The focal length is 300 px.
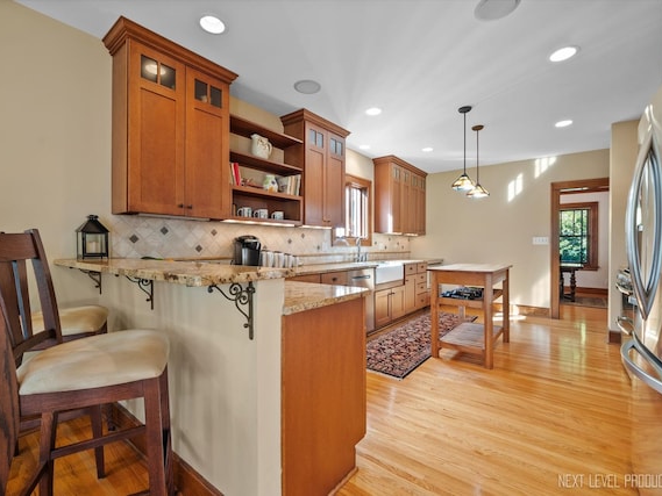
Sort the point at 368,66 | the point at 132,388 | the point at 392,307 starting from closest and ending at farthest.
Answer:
the point at 132,388 → the point at 368,66 → the point at 392,307

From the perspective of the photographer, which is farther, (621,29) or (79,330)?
(621,29)

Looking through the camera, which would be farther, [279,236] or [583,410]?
[279,236]

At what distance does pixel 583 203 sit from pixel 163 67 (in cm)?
858

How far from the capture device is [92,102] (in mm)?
2066

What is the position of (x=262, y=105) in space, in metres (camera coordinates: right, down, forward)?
(-0.72, -1.47, 3.09)

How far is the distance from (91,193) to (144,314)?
3.57ft

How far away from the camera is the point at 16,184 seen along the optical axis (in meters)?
1.77

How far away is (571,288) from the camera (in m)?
6.48

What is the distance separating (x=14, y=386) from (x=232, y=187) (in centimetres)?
200

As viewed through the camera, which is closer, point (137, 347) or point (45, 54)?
point (137, 347)

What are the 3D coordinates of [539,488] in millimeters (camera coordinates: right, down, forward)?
(957, 1112, 1426)

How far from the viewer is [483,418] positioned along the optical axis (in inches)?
78.9

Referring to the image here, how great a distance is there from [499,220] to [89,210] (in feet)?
19.1

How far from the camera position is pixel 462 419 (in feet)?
6.52

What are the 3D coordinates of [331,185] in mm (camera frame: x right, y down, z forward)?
(-11, -766, 3675)

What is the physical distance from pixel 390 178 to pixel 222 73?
10.5 ft

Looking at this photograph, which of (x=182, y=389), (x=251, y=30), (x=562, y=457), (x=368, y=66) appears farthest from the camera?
(x=368, y=66)

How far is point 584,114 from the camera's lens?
3.43 meters

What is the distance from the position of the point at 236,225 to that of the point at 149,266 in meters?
1.79

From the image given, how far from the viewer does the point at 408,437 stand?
1.79m

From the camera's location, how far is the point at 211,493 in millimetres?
1208

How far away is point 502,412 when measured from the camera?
6.83 feet
